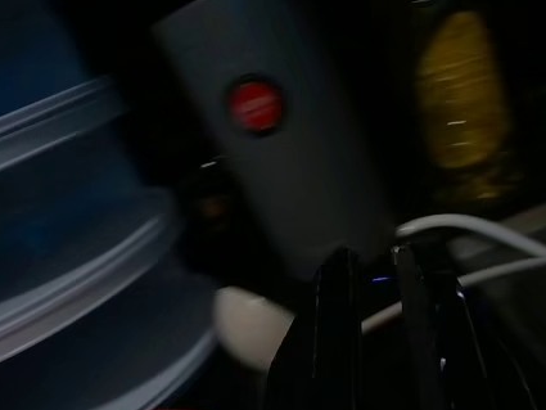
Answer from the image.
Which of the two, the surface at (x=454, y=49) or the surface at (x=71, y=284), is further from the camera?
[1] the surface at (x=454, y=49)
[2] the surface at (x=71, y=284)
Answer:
1
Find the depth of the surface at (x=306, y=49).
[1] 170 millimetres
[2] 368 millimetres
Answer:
2
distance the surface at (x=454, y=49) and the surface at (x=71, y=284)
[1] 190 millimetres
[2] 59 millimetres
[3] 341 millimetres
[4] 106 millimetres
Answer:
3
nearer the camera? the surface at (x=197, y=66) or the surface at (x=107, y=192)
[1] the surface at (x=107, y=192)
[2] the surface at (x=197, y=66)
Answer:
2
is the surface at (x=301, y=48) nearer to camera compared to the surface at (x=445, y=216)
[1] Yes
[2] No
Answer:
1
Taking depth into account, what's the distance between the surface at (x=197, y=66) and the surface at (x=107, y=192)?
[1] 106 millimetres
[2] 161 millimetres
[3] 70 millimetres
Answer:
2
